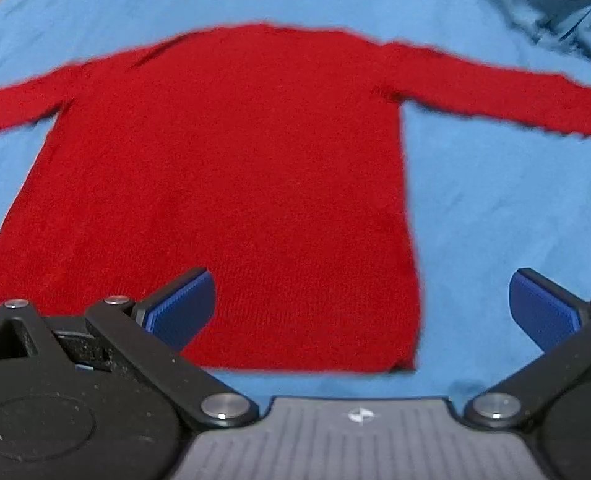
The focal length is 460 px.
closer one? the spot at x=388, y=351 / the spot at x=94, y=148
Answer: the spot at x=388, y=351
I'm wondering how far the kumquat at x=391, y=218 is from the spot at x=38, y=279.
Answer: I can't find the kumquat in this picture.
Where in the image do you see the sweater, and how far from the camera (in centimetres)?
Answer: x=242, y=179, 45.5 cm
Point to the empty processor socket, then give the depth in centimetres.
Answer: I can't see the empty processor socket here.
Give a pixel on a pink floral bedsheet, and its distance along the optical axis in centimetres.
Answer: This image doesn't seem to have a pink floral bedsheet in it.
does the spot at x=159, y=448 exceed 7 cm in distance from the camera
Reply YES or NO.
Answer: NO
